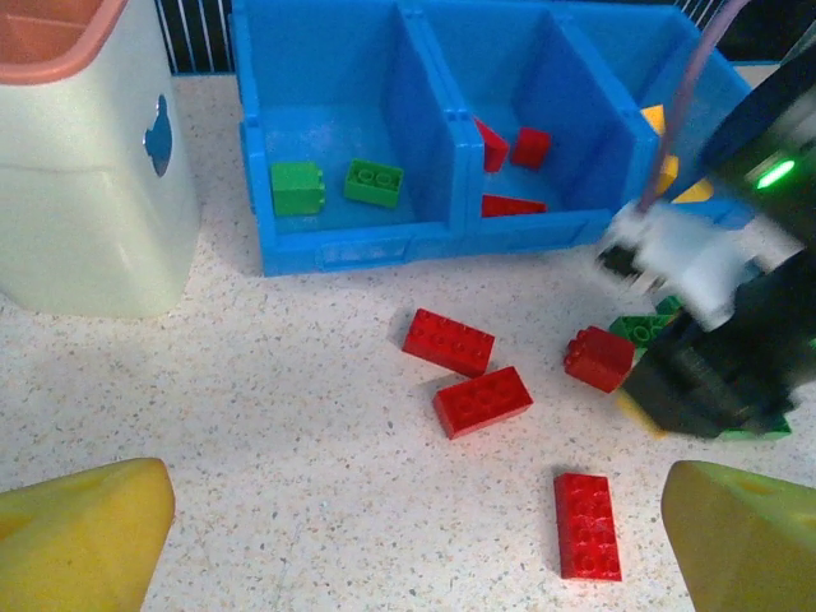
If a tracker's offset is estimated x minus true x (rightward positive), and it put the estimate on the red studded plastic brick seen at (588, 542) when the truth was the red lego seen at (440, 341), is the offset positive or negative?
positive
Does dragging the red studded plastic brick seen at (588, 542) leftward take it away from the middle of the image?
no
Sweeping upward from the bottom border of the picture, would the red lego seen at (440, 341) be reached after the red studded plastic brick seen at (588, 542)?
yes
